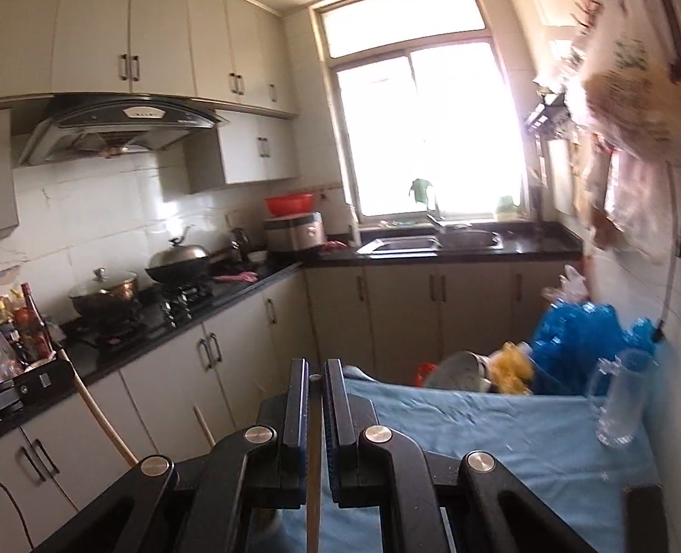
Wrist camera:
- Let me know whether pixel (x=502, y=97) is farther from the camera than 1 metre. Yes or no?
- Yes.
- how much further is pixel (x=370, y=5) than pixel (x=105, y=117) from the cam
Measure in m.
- 0.93 metres.
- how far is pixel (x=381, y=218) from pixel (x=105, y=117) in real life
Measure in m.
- 1.76 metres.
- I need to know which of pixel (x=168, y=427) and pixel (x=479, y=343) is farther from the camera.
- Pixel (x=479, y=343).
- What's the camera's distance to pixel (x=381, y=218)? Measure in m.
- 2.22 metres.
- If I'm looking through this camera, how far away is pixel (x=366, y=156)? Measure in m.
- 2.15 metres.
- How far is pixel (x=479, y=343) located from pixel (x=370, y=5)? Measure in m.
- 2.28 metres.
